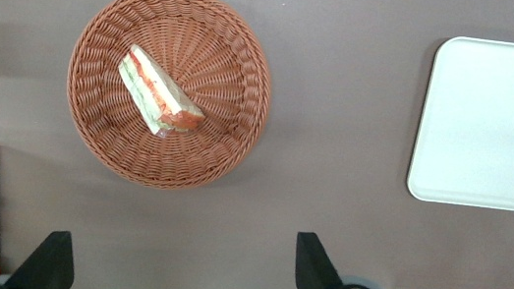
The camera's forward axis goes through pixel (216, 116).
how far is the sandwich from the camera along each axis (x right, y forward, z up)? give three numbers in centimetres.
=> (-7.3, 49.8, 3.0)
